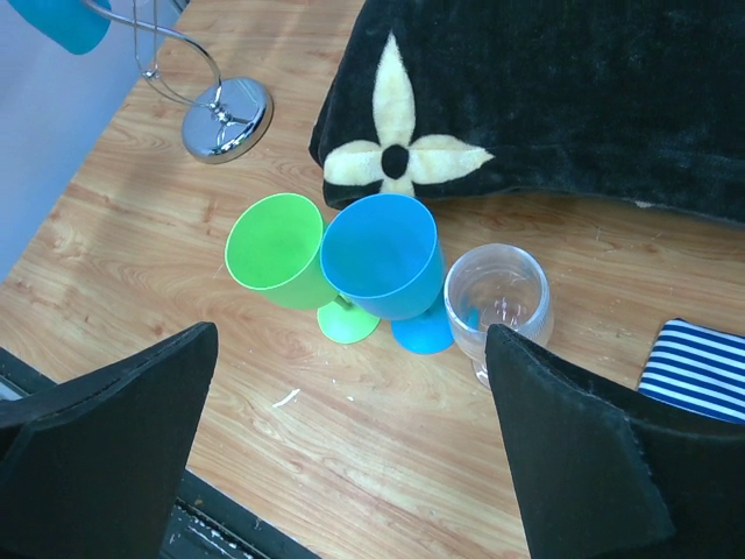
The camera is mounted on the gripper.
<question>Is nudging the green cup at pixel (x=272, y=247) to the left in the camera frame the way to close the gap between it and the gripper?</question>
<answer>No</answer>
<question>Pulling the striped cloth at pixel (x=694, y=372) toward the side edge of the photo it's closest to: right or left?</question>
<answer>Right</answer>
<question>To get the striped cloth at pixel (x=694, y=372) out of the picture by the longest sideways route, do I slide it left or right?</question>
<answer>Left</answer>
